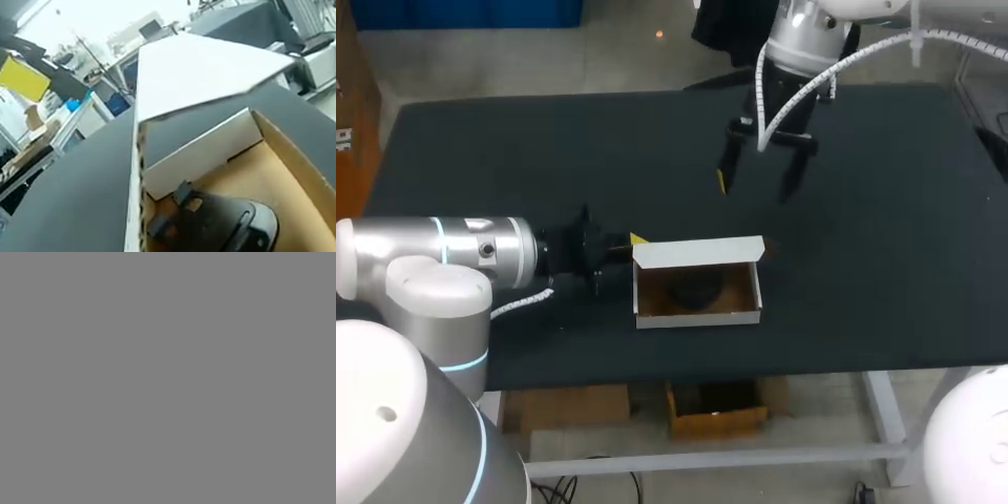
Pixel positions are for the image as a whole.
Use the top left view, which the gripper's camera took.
Between the phone stand @ 217,237 and the spot at 104,89, the more distant from the lens is the spot at 104,89.
The camera is separated from the spot at 153,8 by 415.1 centimeters.
The 3D distance between the spot at 104,89 and the spot at 322,121 comes to 421.3 centimeters.
The distance between the camera and the spot at 103,100 comes out to 426.5 centimeters.
